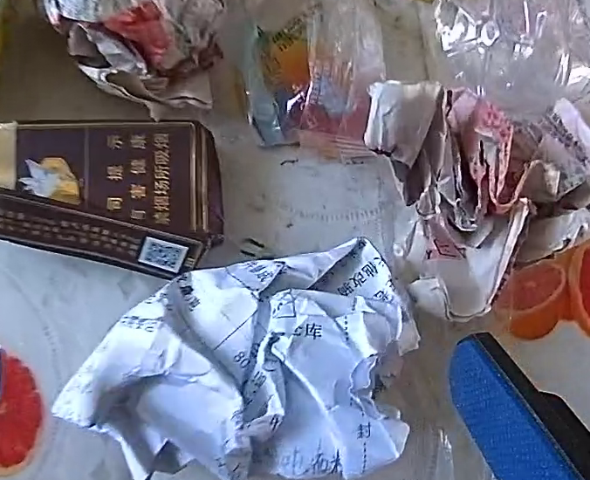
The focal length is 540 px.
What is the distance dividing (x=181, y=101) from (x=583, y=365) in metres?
0.186

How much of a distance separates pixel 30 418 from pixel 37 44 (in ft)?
0.460

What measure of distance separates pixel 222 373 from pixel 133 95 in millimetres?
96

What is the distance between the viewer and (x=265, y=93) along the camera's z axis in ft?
0.631

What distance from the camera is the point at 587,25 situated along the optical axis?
16.7 cm

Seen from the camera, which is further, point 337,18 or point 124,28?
point 337,18

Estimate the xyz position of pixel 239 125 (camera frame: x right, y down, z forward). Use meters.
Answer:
(-0.020, -0.042, 0.191)

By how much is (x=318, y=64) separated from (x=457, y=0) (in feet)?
0.197

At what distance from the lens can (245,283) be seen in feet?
0.439

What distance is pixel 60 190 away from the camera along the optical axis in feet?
0.521

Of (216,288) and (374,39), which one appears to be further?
(374,39)

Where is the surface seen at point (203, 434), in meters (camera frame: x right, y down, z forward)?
(-0.019, 0.044, 0.115)

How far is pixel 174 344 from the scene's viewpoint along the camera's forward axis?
11.9 centimetres

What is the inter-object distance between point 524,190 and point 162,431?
129 mm

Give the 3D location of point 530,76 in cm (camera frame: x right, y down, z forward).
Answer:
(8.2, -5.3, 16.5)

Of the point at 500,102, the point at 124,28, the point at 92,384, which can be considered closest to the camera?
the point at 92,384

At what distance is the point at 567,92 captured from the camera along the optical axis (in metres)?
0.170

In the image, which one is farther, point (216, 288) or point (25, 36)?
point (25, 36)

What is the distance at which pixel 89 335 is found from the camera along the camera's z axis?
0.521ft

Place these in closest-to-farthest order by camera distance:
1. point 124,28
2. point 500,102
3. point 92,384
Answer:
1. point 92,384
2. point 124,28
3. point 500,102

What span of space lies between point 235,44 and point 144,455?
0.480 ft

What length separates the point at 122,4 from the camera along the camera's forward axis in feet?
0.438

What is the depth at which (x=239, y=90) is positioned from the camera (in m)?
0.194
